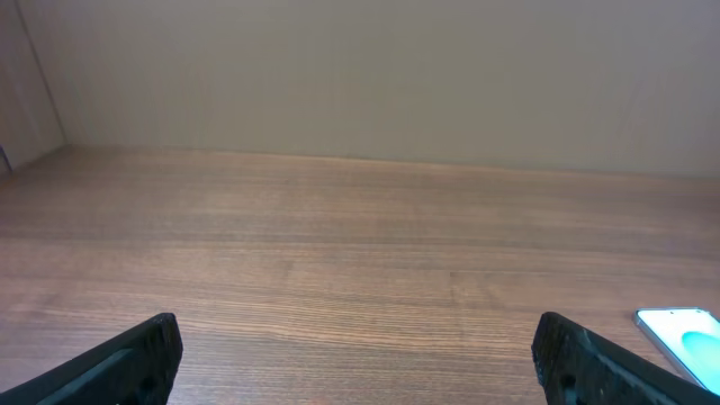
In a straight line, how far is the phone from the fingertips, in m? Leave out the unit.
0.360
